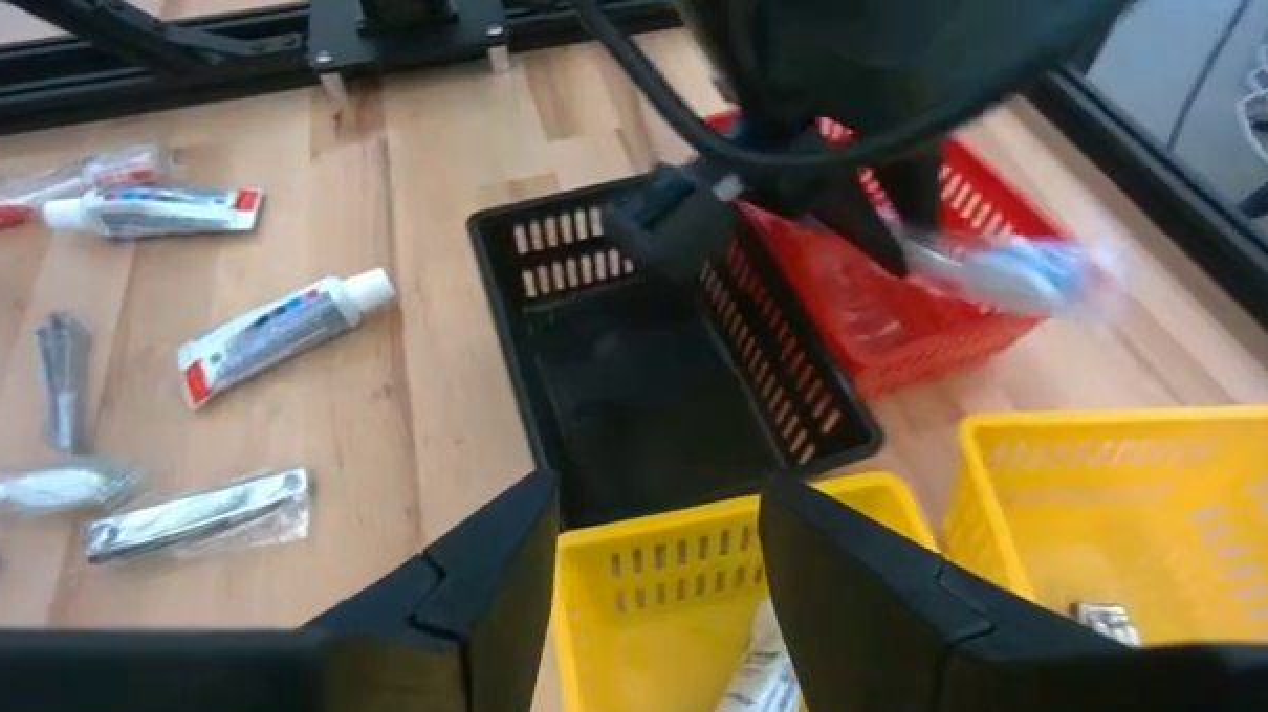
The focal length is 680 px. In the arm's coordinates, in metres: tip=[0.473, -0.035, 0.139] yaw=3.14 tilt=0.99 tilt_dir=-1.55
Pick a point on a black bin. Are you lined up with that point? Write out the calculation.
Black bin: at (657, 398)
Spot straight below the gripper: (659, 694)
Offset right in the picture ≈ 0.004 m
Offset up in the picture ≈ 0.118 m
Picture right, in the arm's axes = (cos(yaw), sin(yaw)) = (cos(3.14), sin(3.14)) = (-1.000, 0.002)
Picture up, in the arm's axes = (-sin(yaw), cos(yaw)) = (-0.002, -1.000)
Move = offset right × picture right + offset up × picture up = 0.004 × (-1.000, 0.002) + 0.118 × (-0.002, -1.000) = (-0.004, -0.118) m
New position = tip + move = (0.473, -0.035) + (-0.004, -0.118) = (0.469, -0.153) m
Length of the move = √((-0.004)² + (-0.118)²) = 0.118 m
Lined up (within 0.02 m)? 0.118 ≥ 0.02, so no
